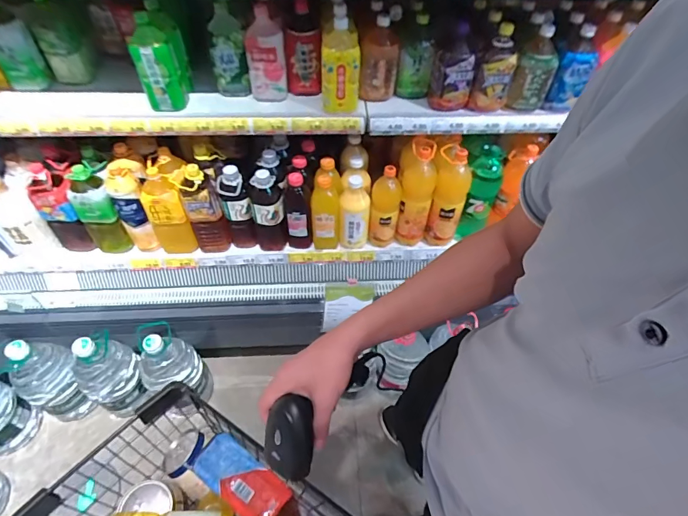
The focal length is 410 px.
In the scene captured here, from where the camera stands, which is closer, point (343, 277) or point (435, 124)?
point (435, 124)

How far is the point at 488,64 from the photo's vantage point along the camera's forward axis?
1.031m

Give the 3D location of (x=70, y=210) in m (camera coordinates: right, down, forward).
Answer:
(-0.806, -0.141, 1.197)

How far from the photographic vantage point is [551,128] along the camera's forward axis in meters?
1.147

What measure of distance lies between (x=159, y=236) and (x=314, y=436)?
102.2 cm

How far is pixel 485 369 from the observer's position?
33.5 centimetres

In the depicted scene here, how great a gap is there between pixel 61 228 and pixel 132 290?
0.280 metres

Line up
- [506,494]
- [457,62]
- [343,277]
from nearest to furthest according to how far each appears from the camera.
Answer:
[506,494], [457,62], [343,277]

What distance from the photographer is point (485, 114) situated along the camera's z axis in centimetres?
110.5

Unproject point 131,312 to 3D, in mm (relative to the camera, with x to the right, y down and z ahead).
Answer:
(-670, 171, 1280)

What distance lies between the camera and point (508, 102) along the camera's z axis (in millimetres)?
1093

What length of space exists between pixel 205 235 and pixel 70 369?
0.623 m

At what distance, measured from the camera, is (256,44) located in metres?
1.068

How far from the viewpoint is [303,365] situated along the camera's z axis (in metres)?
0.453

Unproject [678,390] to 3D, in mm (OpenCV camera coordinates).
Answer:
(147, 58, 179)

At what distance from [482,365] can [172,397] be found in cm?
56.5

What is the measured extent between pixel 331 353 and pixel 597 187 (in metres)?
0.307

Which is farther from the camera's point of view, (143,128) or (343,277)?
(343,277)

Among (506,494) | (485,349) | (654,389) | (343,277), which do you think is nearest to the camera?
(654,389)

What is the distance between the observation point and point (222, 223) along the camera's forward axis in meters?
1.270

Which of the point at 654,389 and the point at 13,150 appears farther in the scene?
the point at 13,150

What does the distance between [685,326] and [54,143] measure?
1.470 m

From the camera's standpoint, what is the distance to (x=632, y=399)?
19.8cm
